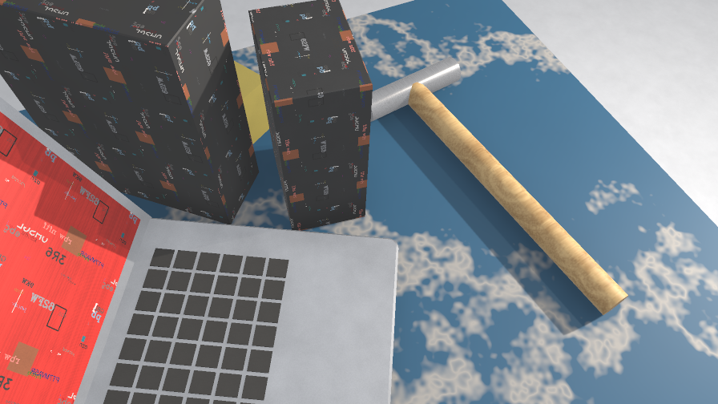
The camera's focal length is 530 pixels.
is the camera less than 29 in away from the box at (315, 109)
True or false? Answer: true
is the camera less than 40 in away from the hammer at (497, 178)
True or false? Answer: true
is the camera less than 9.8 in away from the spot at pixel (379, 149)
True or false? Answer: false
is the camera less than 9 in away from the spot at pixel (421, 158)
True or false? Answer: false
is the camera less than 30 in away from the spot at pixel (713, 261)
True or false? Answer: true
